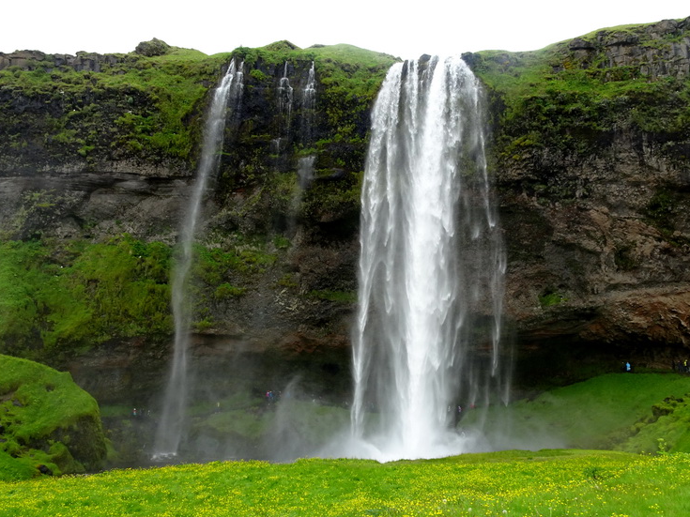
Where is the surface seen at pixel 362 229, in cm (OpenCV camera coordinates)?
(161, -249, 4794)

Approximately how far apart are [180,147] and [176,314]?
16.2m

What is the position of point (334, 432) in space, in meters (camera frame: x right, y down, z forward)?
(-0.83, 14.56, 45.23)

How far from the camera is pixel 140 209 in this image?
53.8 metres

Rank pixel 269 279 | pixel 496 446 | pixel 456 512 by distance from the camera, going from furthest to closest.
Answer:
pixel 269 279
pixel 496 446
pixel 456 512

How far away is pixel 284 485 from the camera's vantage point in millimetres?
19700

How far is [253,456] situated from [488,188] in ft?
95.6

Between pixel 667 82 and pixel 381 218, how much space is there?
2585 cm

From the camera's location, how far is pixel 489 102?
4760 centimetres

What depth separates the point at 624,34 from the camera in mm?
48426

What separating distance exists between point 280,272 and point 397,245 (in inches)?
422

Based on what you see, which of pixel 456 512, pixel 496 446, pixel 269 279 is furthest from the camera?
pixel 269 279

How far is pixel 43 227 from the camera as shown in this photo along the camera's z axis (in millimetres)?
53248

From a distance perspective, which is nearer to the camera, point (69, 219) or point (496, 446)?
point (496, 446)

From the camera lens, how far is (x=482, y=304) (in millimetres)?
45958

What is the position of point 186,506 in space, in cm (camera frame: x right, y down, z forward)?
(-513, 805, 1768)

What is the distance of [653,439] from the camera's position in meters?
34.0

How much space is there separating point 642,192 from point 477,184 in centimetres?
1314

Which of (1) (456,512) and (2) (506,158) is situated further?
(2) (506,158)

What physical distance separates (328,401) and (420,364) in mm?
11542

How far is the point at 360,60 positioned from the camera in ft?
202

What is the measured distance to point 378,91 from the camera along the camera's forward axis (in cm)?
5109

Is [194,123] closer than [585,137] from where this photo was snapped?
No
